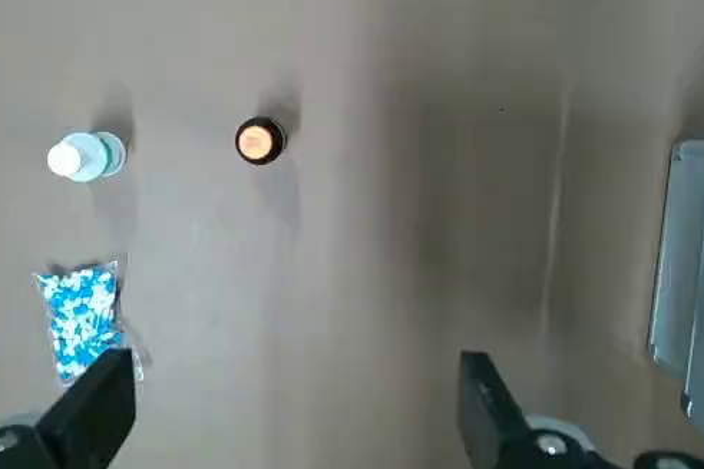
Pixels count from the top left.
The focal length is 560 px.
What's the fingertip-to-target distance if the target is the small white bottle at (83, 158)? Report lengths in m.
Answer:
Distance from the claw tips to the small white bottle at (83, 158) is estimated at 0.410 m.
